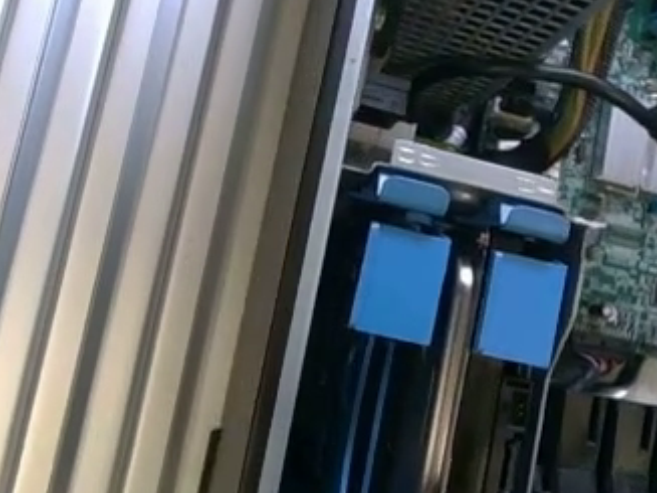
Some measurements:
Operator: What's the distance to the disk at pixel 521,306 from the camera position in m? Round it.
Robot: about 0.19 m
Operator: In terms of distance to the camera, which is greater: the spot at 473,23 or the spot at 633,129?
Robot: the spot at 633,129
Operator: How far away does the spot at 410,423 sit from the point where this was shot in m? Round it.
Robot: about 0.21 m
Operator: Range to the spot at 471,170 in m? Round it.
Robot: about 0.19 m
